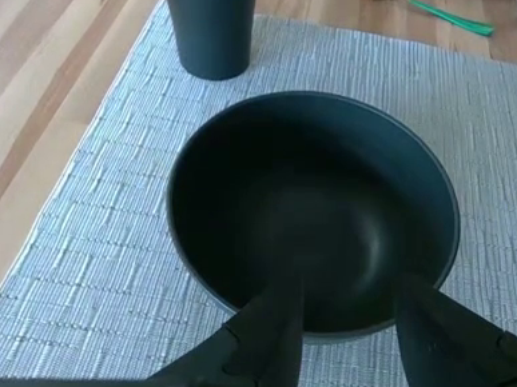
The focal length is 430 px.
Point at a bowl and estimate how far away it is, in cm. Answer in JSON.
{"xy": [314, 218], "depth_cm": 29.2}
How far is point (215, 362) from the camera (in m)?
0.062
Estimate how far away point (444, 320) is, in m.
0.078
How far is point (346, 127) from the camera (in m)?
0.274
